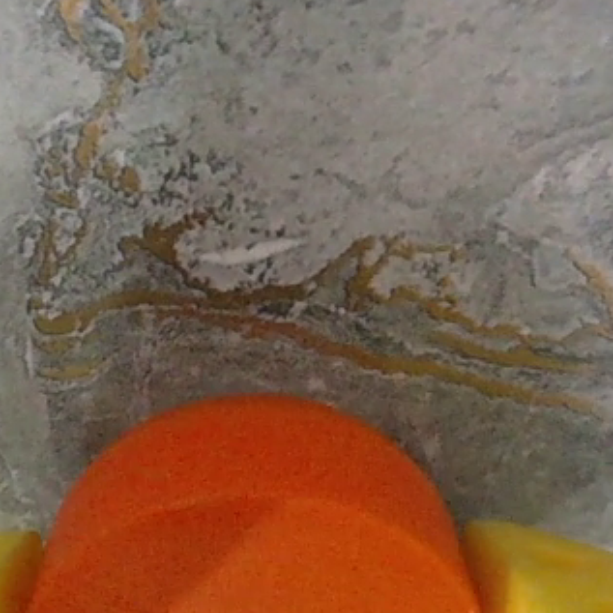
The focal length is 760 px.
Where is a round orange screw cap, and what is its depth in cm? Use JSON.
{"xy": [252, 581], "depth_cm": 7.3}
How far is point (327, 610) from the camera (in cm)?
7.5
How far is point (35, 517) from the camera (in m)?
0.10
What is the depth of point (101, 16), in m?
0.07
